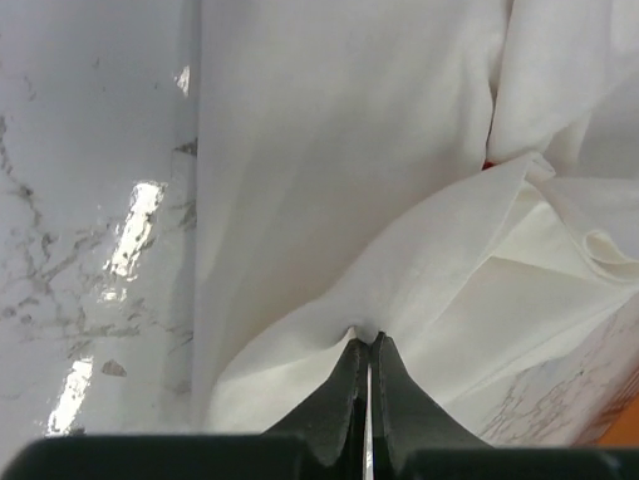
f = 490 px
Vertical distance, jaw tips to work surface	6.5 cm.
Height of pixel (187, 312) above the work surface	0.0 cm.
